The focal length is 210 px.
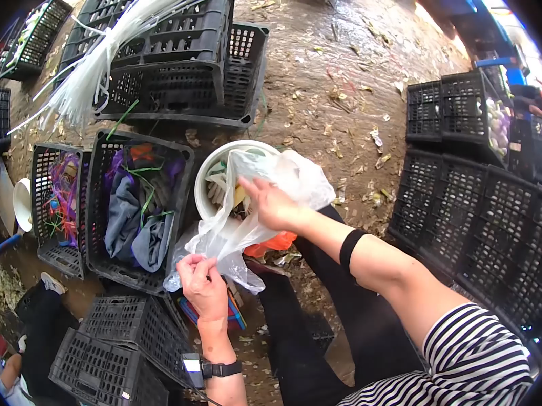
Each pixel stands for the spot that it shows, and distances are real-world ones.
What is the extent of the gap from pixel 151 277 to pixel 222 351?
406 millimetres

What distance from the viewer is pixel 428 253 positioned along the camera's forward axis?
65.2 cm

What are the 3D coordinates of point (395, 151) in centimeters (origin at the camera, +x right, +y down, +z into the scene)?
(56.1, -23.6, 79.7)

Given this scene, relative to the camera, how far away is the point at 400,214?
33.42 inches

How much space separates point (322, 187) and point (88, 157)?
2.025 feet

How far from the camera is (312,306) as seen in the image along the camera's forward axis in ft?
3.680

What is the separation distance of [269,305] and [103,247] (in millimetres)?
628

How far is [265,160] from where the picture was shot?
457 millimetres

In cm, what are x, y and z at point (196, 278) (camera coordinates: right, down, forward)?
(-12.5, 12.7, 32.0)

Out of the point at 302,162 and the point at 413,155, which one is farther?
the point at 413,155

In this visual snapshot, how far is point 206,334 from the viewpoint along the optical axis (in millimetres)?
300

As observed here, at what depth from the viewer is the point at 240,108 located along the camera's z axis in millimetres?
663

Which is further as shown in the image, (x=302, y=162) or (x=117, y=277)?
(x=117, y=277)

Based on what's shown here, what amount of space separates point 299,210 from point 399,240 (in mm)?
763

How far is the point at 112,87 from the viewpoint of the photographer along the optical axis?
0.332 m

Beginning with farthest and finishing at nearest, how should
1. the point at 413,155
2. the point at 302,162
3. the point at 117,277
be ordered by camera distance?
1. the point at 413,155
2. the point at 117,277
3. the point at 302,162

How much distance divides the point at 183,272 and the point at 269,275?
1.807 ft

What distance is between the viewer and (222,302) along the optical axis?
12.82 inches

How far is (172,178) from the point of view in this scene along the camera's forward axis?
53.7 centimetres

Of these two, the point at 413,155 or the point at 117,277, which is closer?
the point at 117,277

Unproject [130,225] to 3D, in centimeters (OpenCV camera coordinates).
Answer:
(-40.2, 6.1, 49.9)

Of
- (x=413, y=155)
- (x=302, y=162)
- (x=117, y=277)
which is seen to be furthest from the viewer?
(x=413, y=155)

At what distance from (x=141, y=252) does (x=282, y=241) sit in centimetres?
39.0
